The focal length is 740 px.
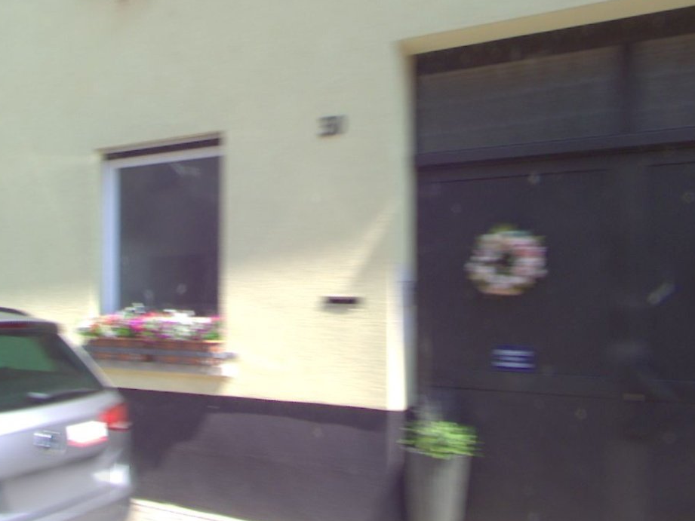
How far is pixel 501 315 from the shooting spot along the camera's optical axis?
14.8 ft

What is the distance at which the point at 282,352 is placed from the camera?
4836mm

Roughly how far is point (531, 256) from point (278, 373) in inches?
67.7

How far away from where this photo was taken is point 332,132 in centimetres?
475

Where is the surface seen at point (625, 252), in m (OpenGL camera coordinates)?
(1.50, 0.04, -4.29)

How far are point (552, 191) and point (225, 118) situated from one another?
2210mm

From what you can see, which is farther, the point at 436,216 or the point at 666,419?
the point at 436,216

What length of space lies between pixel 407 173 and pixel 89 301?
267 centimetres

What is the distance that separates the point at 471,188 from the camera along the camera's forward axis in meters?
4.61

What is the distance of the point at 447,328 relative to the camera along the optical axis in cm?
467

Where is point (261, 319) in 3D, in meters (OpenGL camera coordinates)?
(-0.58, -0.38, -4.94)

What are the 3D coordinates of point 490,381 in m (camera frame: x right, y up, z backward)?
(0.84, -0.69, -4.49)

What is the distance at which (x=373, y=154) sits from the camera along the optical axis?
462cm

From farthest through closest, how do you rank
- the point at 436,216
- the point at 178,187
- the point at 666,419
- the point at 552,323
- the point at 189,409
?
the point at 178,187
the point at 189,409
the point at 436,216
the point at 552,323
the point at 666,419

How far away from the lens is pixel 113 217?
5.72 meters

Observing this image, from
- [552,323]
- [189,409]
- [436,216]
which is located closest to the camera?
[552,323]

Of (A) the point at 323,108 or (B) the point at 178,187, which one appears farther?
(B) the point at 178,187

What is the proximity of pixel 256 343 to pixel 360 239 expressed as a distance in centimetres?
100

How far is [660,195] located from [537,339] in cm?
99

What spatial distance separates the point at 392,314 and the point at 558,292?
0.94 m

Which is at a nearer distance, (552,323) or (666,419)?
(666,419)

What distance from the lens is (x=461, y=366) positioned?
4635 millimetres

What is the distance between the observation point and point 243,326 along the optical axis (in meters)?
4.99
